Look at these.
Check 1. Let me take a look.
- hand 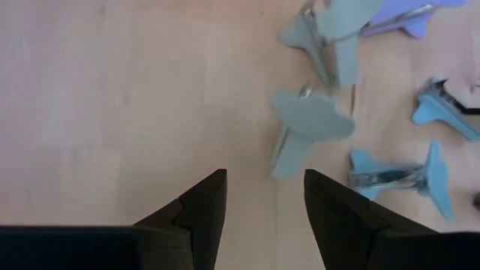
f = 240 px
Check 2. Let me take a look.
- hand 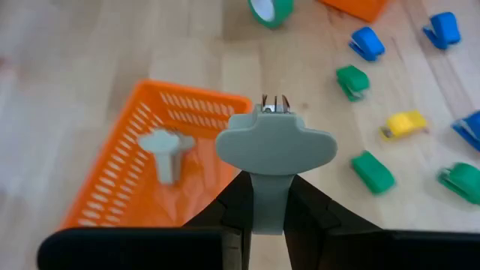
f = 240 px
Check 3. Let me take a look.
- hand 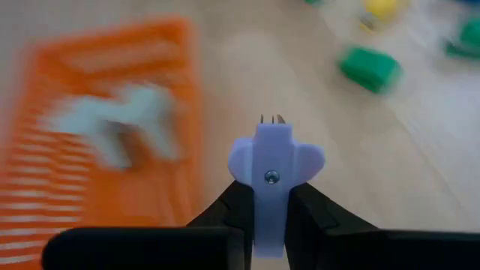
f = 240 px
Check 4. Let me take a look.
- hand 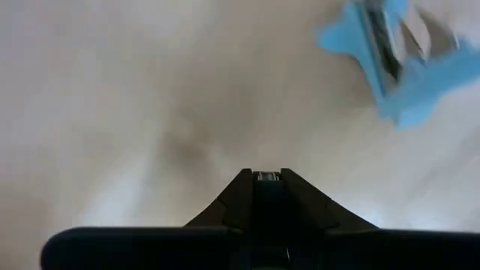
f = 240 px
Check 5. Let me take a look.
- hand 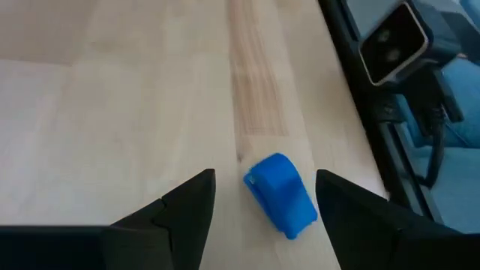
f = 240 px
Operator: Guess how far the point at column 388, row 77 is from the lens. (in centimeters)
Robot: 16.9 cm
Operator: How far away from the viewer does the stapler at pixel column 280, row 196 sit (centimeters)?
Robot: 11.9 cm
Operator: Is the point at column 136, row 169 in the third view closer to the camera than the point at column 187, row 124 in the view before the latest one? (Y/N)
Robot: N
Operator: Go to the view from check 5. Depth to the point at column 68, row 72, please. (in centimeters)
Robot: 14.5 cm
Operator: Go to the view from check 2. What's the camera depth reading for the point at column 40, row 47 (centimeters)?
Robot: 34.8 cm
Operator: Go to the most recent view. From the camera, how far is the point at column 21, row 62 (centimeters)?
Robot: 14.1 cm
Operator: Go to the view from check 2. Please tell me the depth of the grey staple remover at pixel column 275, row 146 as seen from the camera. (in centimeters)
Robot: 7.8 cm
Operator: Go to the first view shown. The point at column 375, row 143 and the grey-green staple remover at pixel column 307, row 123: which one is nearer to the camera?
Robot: the grey-green staple remover at pixel column 307, row 123
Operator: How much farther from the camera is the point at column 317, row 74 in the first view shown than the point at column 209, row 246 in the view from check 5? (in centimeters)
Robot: 4.3 cm
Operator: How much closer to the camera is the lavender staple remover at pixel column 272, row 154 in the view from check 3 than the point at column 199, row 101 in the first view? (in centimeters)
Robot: 6.7 cm
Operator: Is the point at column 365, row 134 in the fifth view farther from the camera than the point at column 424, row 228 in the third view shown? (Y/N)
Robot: Y
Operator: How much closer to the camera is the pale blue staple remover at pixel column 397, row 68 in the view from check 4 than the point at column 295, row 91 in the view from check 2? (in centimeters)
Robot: 17.6 cm
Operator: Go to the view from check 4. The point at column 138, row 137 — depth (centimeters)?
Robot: 12.6 cm
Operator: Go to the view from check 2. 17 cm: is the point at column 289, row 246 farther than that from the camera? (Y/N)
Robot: N
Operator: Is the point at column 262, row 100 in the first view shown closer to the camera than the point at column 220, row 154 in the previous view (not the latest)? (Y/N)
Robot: N
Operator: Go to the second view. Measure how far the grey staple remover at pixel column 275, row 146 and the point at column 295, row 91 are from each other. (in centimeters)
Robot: 21.1 cm
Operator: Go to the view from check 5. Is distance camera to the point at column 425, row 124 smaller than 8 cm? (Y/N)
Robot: N
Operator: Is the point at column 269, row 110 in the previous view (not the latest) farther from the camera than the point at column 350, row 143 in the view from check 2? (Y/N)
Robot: N
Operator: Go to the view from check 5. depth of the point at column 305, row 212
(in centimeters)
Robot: 12.1 cm
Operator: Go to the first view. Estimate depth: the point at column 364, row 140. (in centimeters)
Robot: 15.9 cm
